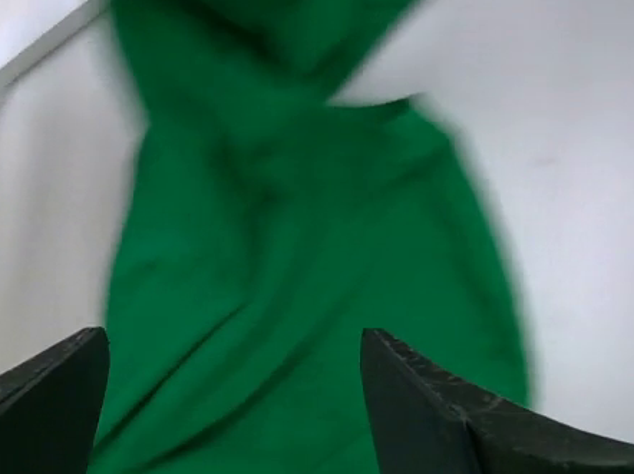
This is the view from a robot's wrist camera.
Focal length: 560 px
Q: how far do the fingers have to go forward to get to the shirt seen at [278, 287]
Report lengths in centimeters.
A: 11.2 centimeters
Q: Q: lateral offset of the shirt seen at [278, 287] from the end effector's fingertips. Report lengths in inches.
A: right: 0.8 inches
